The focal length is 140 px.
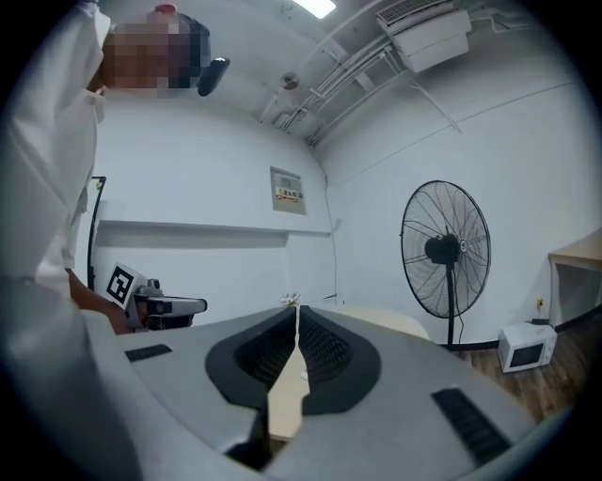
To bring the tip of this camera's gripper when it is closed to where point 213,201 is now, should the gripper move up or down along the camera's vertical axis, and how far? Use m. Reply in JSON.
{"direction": "up", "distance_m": 0.359}

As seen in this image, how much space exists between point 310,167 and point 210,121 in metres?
1.469

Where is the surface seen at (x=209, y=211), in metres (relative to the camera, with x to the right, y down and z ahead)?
(-0.731, -0.213, 1.014)

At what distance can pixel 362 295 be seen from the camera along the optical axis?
5.427 ft

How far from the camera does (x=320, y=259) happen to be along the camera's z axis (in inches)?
68.69

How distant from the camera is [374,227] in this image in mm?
1560

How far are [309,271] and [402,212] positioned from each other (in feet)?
3.945

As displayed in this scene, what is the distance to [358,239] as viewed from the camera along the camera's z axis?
172.4 cm

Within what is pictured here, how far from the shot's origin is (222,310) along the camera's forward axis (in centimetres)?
102.5

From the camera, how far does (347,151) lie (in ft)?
5.924

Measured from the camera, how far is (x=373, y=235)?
1569mm

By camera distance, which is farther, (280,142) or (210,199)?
(280,142)

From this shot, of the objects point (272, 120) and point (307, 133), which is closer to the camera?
point (272, 120)

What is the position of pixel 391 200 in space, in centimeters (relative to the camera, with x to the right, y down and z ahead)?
(100.5, -42.1, 139.8)

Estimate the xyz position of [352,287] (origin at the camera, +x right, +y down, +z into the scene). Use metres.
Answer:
(0.679, 0.645, 1.777)

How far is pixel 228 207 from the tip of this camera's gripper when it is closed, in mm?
1232

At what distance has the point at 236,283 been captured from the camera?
1.164 metres

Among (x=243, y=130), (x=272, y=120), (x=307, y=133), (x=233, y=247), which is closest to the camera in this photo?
(x=233, y=247)

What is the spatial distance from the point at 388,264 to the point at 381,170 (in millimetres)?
1097

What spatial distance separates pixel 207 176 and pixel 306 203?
1129 millimetres

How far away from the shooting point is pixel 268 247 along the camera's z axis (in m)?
1.451

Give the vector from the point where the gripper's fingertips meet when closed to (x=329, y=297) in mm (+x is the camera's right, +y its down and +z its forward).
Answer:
(365, 685, 1583)

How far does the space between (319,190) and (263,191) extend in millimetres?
920

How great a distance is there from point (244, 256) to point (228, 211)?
425mm

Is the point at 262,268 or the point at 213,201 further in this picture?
the point at 262,268

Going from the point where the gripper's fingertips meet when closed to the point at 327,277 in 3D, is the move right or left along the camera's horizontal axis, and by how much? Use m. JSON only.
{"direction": "right", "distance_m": 0.345}

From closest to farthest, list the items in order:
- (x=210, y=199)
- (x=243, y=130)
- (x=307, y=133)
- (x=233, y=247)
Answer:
(x=210, y=199), (x=233, y=247), (x=243, y=130), (x=307, y=133)
